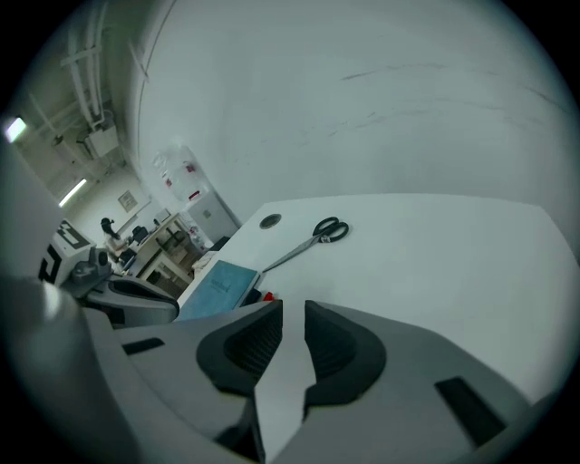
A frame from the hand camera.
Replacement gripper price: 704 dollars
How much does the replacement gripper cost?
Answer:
704 dollars
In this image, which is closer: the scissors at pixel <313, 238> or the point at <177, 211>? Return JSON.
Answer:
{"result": "scissors at pixel <313, 238>"}
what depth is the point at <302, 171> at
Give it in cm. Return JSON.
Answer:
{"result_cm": 57.8}
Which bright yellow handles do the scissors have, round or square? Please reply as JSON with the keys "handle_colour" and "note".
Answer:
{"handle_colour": "black", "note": "The scissors' handles are not yellow; they are black and have rounded loops."}
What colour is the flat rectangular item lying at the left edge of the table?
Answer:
It is blue, with a slight teal tint.
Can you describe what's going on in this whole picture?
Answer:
A gripper with two dark ridged fingers reaches over a pale tabletop where a pair of scissors and a flat book-like item are lying. A plain wall rises behind the table. Off to the left, a person is near some cluttered desks in a room with pipes along the ceiling.
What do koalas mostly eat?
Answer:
Koalas mostly eat eucalyptus leaves.
